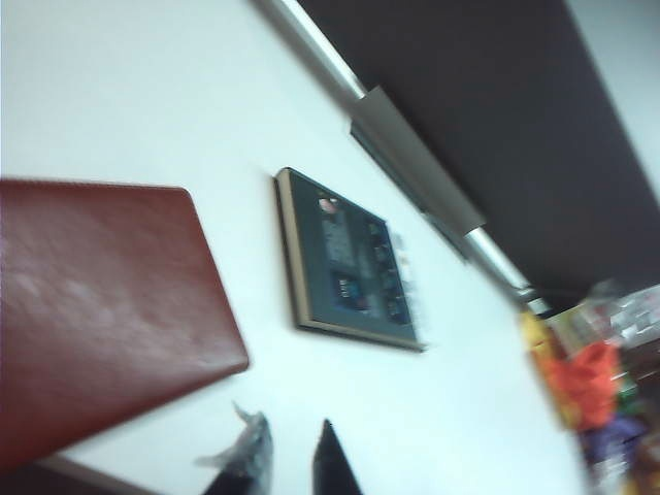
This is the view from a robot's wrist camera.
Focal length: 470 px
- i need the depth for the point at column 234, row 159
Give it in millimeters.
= 471
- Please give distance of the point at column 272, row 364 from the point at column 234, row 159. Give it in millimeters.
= 208
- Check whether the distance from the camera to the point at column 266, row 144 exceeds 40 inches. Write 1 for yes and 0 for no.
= 0
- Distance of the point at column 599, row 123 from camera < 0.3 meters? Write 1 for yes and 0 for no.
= 0
